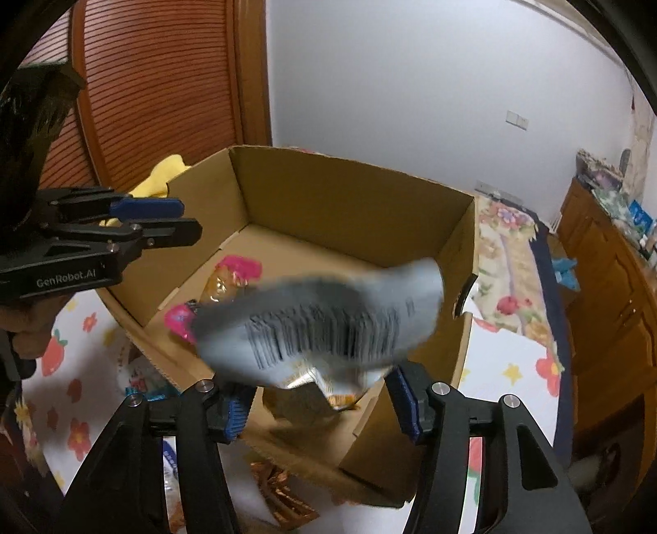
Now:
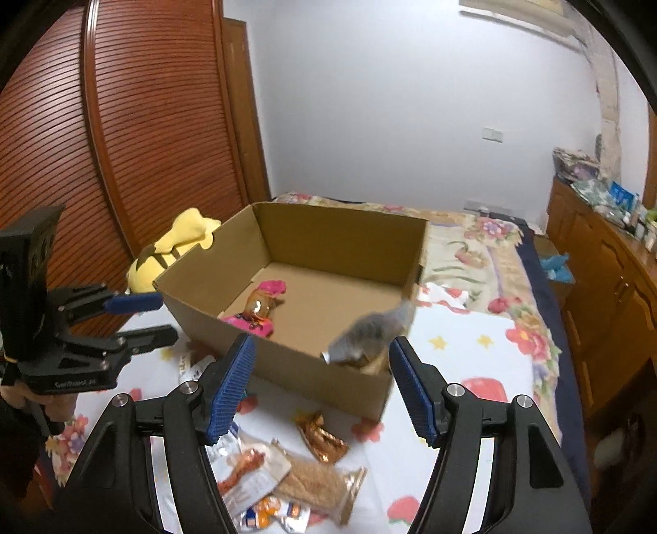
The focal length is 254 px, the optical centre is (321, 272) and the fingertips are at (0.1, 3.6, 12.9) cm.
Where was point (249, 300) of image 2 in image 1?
[208, 285]
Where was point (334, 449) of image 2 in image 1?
[297, 514]
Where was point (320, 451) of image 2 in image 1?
[279, 513]
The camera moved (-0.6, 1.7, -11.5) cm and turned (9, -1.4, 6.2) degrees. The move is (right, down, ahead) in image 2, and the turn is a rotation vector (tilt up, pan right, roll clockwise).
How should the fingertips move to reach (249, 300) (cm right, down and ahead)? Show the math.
Same point in image 1: (208, 285)
Lens distortion: too large to triangulate
Depth ~ 36.6 cm
Right of the camera ~ -10.8 cm
Down from the camera ~ 4.2 cm
From the fingertips = (right, down, depth) - fingertips = (-10.8, 4.2, 36.6) - (0.1, 3.6, 12.9) = (-10.9, 0.6, 23.7) cm
Between the fingers? no
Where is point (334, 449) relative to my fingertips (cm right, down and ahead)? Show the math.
Same point in image 1: (297, 514)
Lens distortion: too large to triangulate
Depth ~ 20.7 cm
Right of the camera ~ 1.3 cm
Down from the camera ~ 17.6 cm
From the fingertips = (right, down, depth) - fingertips = (1.3, 17.6, 20.7) - (0.1, 3.6, 12.9) = (1.2, 14.0, 7.8) cm
Between the fingers? no
